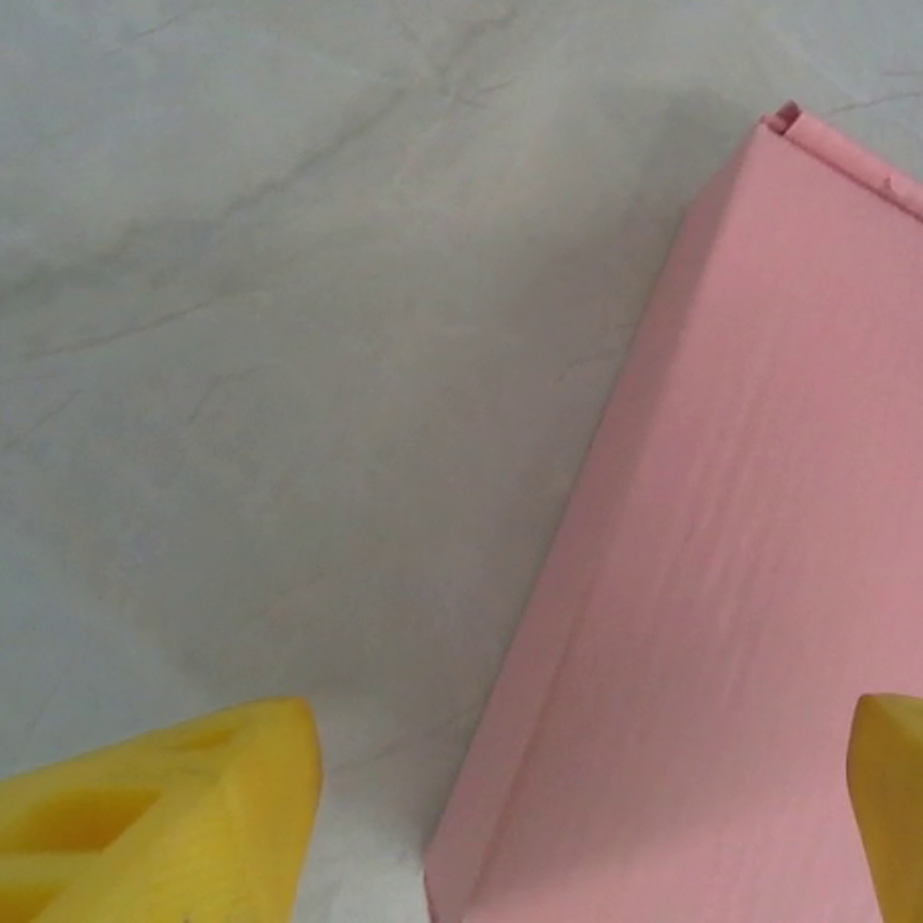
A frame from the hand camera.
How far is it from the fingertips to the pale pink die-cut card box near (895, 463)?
3.2 inches, roughly.
